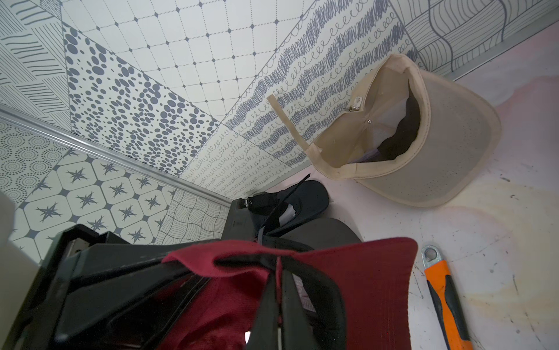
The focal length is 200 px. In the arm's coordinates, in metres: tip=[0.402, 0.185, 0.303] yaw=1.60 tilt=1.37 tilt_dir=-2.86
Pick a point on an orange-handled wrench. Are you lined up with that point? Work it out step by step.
Orange-handled wrench: pixel (437, 272)
Where the gripper would land, going straight down: (463, 341)
Error right in the picture ≈ 0.009 m, after correcting for the viewing angle (in raw pixels, the point is left of the landing spot)
Error up in the picture ≈ 0.065 m
Picture right, in the arm's axes = (cos(yaw), sin(yaw)) = (cos(1.60), sin(1.60)) = (-0.029, 1.000)
Picture up, in the arm's axes = (-sin(yaw), cos(yaw)) = (-1.000, -0.029)
Move = error right × picture right + error up × picture up = 0.009 × (-0.029, 1.000) + 0.065 × (-1.000, -0.029) = (-0.065, 0.007) m
New position = tip + move = (0.402, 0.185) + (-0.065, 0.007) = (0.337, 0.192) m
Length of the move = √((-0.065)² + 0.007²) = 0.065 m
Lined up (within 0.02 m)? 0.065 ≥ 0.02, so no
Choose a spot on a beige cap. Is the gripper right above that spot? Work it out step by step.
Beige cap: pixel (429, 173)
Where the gripper would land, going straight down: (463, 341)
Error right in the picture ≈ 0.066 m, after correcting for the viewing angle (in raw pixels, the point is left of the landing spot)
Error up in the picture ≈ 0.181 m
Picture right, in the arm's axes = (cos(yaw), sin(yaw)) = (cos(1.60), sin(1.60)) = (-0.029, 1.000)
Picture up, in the arm's axes = (-sin(yaw), cos(yaw)) = (-1.000, -0.029)
Move = error right × picture right + error up × picture up = 0.066 × (-0.029, 1.000) + 0.181 × (-1.000, -0.029) = (-0.183, 0.061) m
New position = tip + move = (0.402, 0.185) + (-0.183, 0.061) = (0.219, 0.246) m
Length of the move = √((-0.183)² + 0.061²) = 0.193 m
Lined up (within 0.02 m)? 0.193 ≥ 0.02, so no
